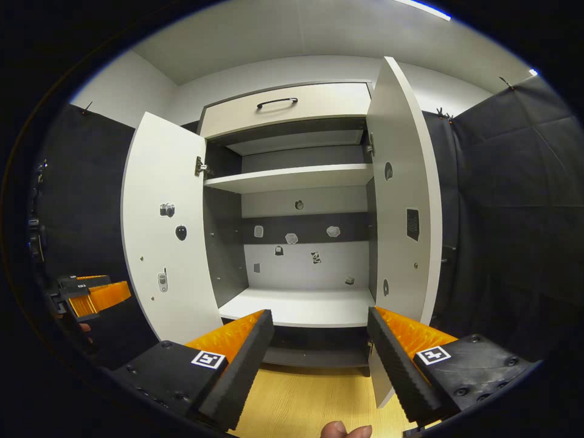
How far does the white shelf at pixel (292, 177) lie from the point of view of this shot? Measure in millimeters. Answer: 529 mm
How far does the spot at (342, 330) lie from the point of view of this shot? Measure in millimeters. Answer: 640 mm
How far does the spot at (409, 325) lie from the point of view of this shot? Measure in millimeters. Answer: 92 mm
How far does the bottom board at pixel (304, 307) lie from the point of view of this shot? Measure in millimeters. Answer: 578 mm
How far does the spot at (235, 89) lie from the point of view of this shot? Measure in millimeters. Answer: 1020 mm
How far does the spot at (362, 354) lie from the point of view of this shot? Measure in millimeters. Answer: 504 mm
